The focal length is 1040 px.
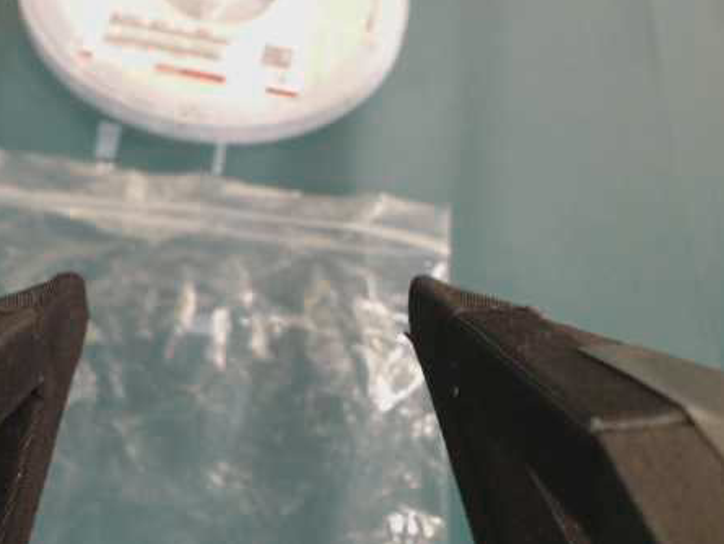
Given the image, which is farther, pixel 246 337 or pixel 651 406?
pixel 246 337

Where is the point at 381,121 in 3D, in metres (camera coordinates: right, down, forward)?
(0.008, -0.064, 0.443)

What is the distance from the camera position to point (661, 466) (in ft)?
0.279

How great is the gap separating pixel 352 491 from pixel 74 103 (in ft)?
0.635

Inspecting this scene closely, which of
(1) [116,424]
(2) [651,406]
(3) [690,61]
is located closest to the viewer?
(2) [651,406]

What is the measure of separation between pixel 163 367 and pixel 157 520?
0.181 ft

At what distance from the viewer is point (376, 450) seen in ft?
1.188

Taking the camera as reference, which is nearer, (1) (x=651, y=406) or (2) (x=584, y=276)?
(1) (x=651, y=406)

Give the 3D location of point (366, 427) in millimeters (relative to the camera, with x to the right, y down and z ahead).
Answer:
(2, 54, 366)

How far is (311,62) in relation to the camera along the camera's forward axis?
1.451ft

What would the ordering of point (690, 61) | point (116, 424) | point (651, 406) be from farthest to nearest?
point (690, 61), point (116, 424), point (651, 406)

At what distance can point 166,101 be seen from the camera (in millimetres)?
416

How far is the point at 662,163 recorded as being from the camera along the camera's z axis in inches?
18.15

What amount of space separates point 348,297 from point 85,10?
0.169m

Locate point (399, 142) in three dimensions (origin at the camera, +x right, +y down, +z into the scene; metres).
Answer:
(0.016, -0.055, 0.438)

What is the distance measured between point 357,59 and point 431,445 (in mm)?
175

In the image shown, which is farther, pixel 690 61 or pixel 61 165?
pixel 690 61

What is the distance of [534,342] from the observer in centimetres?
11.6

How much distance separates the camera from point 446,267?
16.06 inches

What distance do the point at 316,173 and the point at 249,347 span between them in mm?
86

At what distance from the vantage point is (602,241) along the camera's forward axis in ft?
1.416

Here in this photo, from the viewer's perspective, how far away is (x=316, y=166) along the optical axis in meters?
0.423

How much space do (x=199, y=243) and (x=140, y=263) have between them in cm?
2.4
